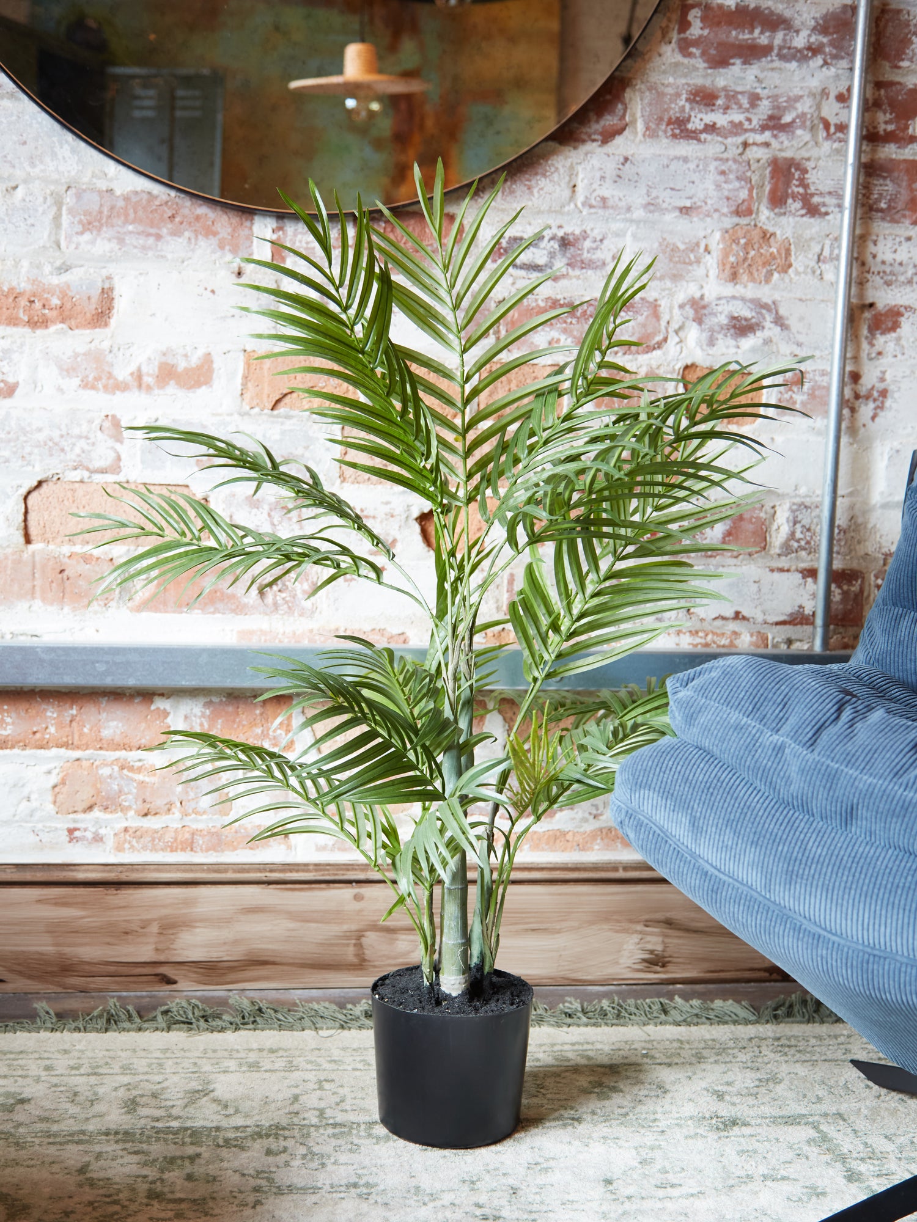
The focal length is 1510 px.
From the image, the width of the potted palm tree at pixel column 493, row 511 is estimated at 0.58 m.
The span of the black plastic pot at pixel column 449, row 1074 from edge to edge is 0.14 m.
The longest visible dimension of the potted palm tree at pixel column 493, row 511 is 0.93 m.
